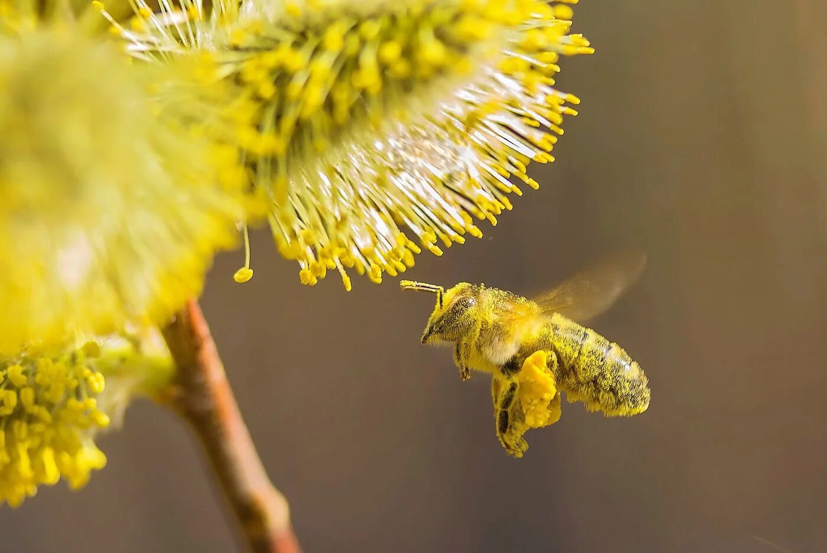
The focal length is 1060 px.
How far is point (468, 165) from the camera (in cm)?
5.4
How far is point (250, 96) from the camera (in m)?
0.047
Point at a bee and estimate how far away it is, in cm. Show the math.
Location: (541, 346)
Edge pixels: (423, 334), (641, 368)
Span in the image = sqrt((641 - 423)^2 + (368 - 334)^2) = 221 px
Physical span: about 1.2 cm
Depth = focal length * physical span / span in the image = 1060 * 1.2 / 221 = 5.8 cm
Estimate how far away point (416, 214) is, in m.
0.055
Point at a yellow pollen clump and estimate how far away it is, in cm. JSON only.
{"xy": [537, 392], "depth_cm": 5.7}
